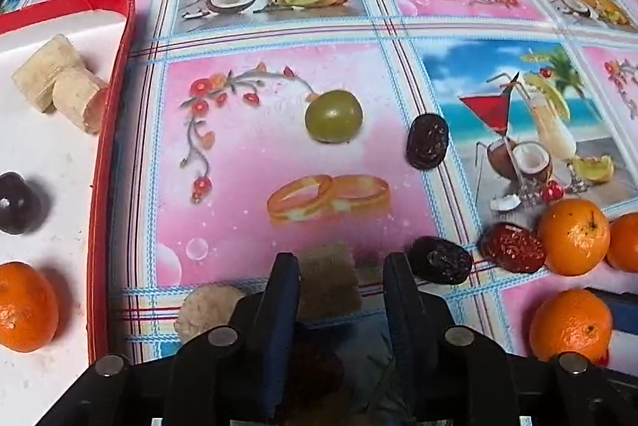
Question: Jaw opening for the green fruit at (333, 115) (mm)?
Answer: 27 mm.

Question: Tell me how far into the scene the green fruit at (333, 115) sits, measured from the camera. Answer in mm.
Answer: 169 mm.

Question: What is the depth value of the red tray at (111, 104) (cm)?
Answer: 15.4 cm.

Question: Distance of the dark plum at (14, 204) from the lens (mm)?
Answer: 123 mm.

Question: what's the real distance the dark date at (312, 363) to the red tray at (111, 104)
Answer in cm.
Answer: 14.1 cm.

